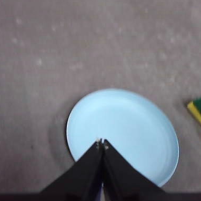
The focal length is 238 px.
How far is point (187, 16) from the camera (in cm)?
79.8
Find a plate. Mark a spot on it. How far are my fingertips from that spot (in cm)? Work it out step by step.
Where the fingertips would meet: at (101, 147), depth ≈ 13.3 cm
Plate: at (122, 135), depth ≈ 43.5 cm
Ahead = object depth - fingertip depth = 43.5 - 13.3 = 30.2 cm
Right of the fingertips ≈ 3.8 cm
Down from the fingertips ≈ 3.9 cm
Distance = sqrt(ahead^2 + right^2 + down^2) = sqrt(30.2^2 + 3.8^2 + 3.9^2) = 30.7 cm
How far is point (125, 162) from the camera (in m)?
0.103
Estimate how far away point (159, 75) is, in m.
0.574
